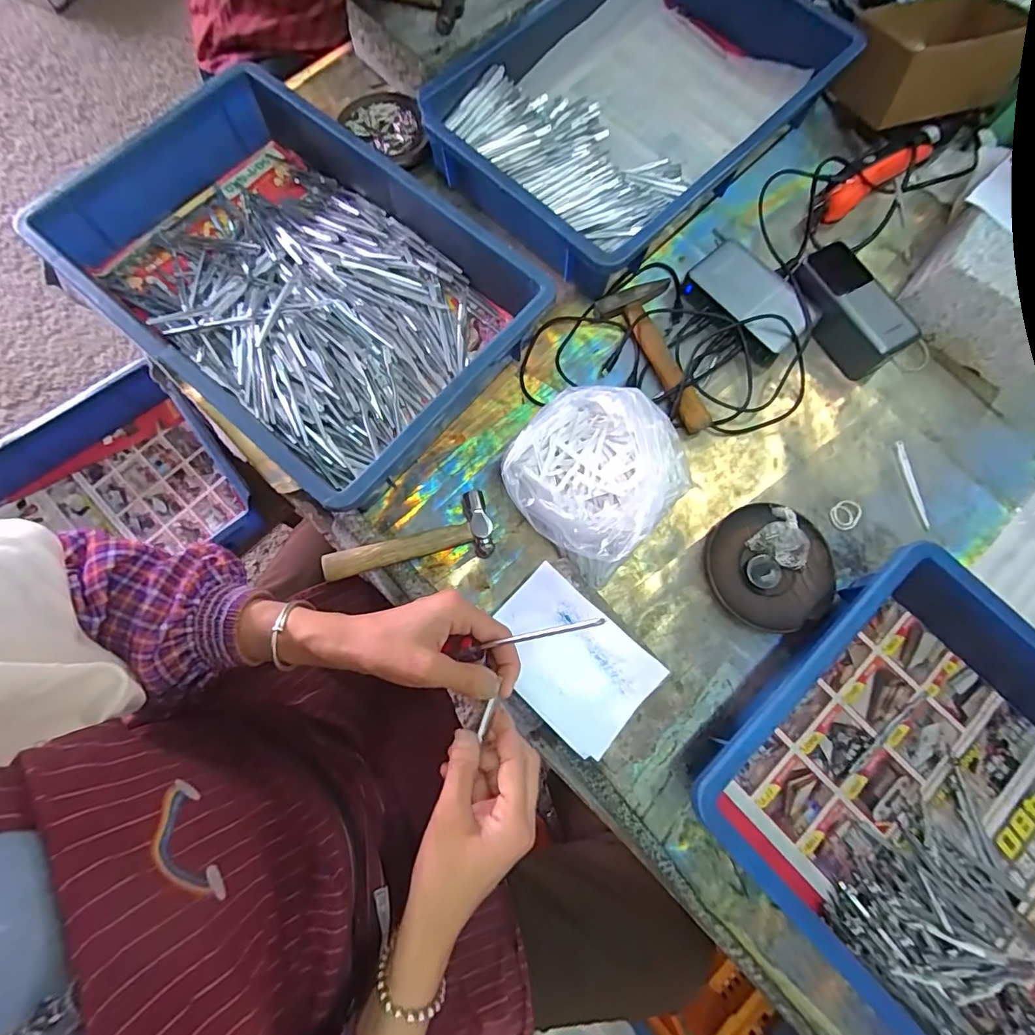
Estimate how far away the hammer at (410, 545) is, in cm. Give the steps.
Edges: (324, 580), (485, 508)
Physical size parallel to the image plane ≈ 16.3 cm
Size in the image = sqrt((485 - 324)^2 + (580 - 508)^2) = 176 px
Focal length ≈ 490 px
Depth = focal length * physical size / size in the image = 490 * 16.3 / 176 = 45.4 cm
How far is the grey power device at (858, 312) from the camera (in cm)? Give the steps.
Edges: (806, 256), (891, 357)
Physical size parallel to the image plane ≈ 13.7 cm
Size in the image = sqrt((891 - 806)^2 + (357 - 256)^2) = 132 px
Depth = focal length * physical size / size in the image = 490 * 13.7 / 132 = 50.9 cm
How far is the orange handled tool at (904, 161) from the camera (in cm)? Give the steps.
Edges: (814, 210), (979, 120)
Physical size parallel to the image plane ≈ 21.6 cm
Size in the image = sqrt((979 - 814)^2 + (210 - 120)^2) = 188 px
Depth = focal length * physical size / size in the image = 490 * 21.6 / 188 = 56.3 cm
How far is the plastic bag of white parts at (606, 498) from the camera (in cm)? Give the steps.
Edges: (656, 404), (538, 533)
Physical size parallel to the image plane ≈ 15.5 cm
Size in the image = sqrt((656 - 538)^2 + (533 - 404)^2) = 175 px
Depth = focal length * physical size / size in the image = 490 * 15.5 / 175 = 43.4 cm
